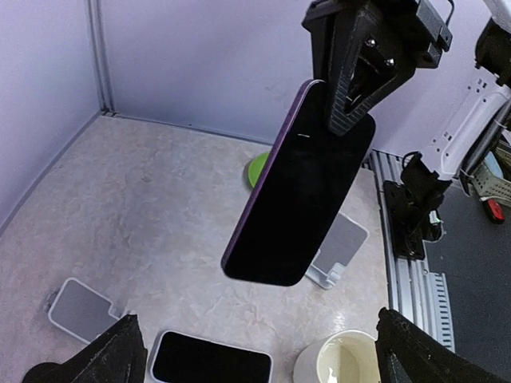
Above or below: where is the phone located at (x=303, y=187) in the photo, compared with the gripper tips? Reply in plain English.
In the photo, the phone located at (x=303, y=187) is above the gripper tips.
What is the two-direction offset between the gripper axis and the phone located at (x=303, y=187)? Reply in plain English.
Getting the TCP in line with the phone located at (x=303, y=187) takes 1.1 inches to the right and 0.5 inches up.
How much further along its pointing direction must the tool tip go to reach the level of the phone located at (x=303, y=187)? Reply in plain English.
The approach-axis offset between the TCP and the phone located at (x=303, y=187) is 3.7 inches.
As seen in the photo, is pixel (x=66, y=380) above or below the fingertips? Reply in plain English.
Pixel (x=66, y=380) appears below the fingertips in the photo.
